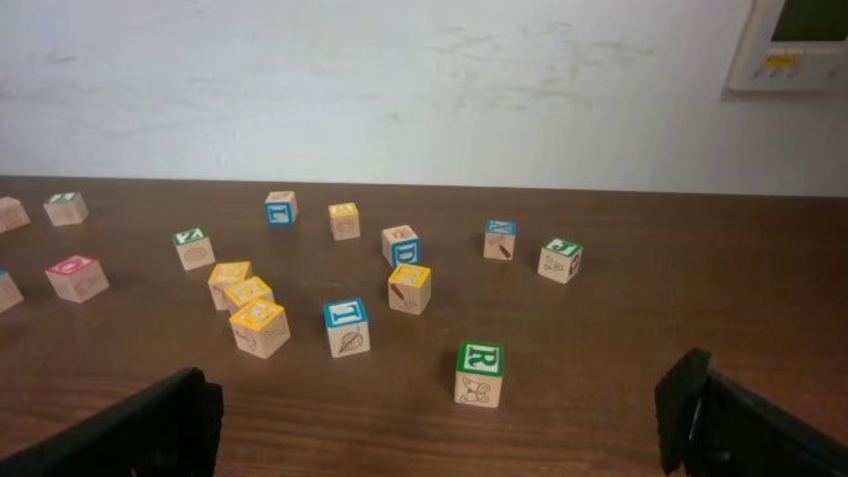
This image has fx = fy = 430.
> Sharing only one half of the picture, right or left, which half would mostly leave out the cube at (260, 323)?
Right.
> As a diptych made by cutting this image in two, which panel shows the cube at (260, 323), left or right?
Left.
